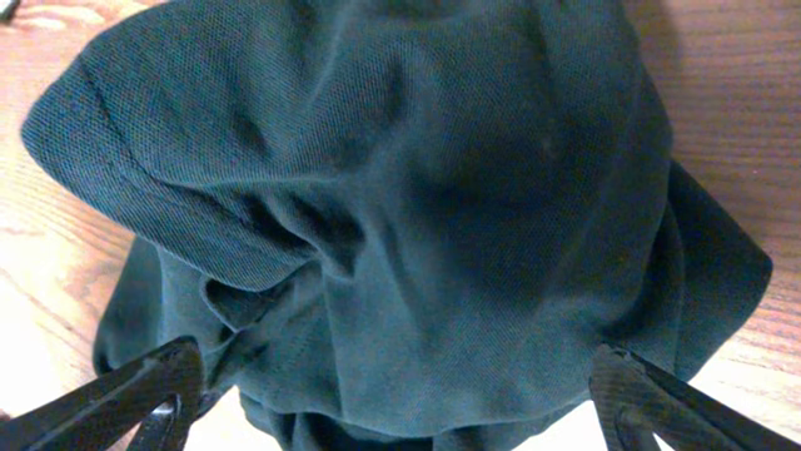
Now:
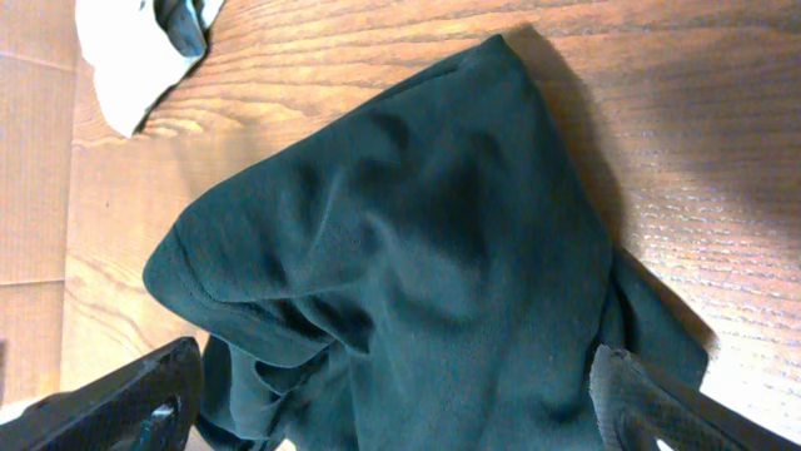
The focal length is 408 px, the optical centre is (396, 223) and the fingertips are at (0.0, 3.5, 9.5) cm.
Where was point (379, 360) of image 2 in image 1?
[371, 284]
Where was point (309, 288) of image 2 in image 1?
[298, 169]
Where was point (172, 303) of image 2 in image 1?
[76, 179]
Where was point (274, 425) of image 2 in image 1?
[217, 374]
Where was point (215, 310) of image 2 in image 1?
[151, 195]
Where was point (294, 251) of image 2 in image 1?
[280, 107]
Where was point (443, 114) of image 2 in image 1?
out of view
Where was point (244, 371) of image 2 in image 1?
[186, 295]
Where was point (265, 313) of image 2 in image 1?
[224, 211]
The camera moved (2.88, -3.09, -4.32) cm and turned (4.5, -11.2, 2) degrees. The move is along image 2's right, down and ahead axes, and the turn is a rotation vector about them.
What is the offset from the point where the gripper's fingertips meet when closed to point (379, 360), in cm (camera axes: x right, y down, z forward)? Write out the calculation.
Match in image 1: (371, 284)
Lens distortion: small
Corrected for the turn = (371, 284) rotated by (-4.5, 11.2, -2) degrees = (454, 317)
Disparity in x = 454 - 379 = 75 px
Pixels from centre = 454 - 396 = 58 px
Depth = (focal length * move right - pixels from centre * move ahead) / disparity = (408 * 2.88 - 58 * (-4.32)) / 75 = (1175.04 - (-250.56)) / 75 = 1425.6 / 75 = 19.0 cm
Right of the camera = (x - centre x) * depth / focal length = (379 - 396) * 19.0 / 408 = -0.8 cm
Down from the camera = (y - centre y) * depth / focal length = (360 - 223) * 19.0 / 408 = 6.4 cm
From the fingertips = (right, down, depth) - fingertips = (-0.8, 6.4, 19.0) - (0.0, 3.5, 9.5) = (-0.8, 2.9, 9.5) cm
Would closing now pinch that exact spot? no
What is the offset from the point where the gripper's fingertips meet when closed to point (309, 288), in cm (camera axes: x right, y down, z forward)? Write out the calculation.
Match in image 1: (298, 169)
Lens distortion: small
Corrected for the turn = (298, 169) rotated by (-4.5, 11.2, -2) degrees = (379, 204)
Disparity in y = 204 - 288 = -84 px
Pixels from centre = 204 - 223 = -19 px
Depth = (focal length * move down - pixels from centre * move ahead) / disparity = (408 * (-3.09) - (-19) * (-4.32)) / (-84) = (-1260.72 - 82.08) / (-84) = -1342.8 / (-84) = 16.0 cm
Right of the camera = (x - centre x) * depth / focal length = (309 - 396) * 16.0 / 408 = -3.4 cm
Down from the camera = (y - centre y) * depth / focal length = (288 - 223) * 16.0 / 408 = 2.5 cm
From the fingertips = (right, down, depth) - fingertips = (-3.4, 2.5, 16.0) - (0.0, 3.5, 9.5) = (-3.4, -1.0, 6.5) cm
Would closing now pinch that exact spot? no
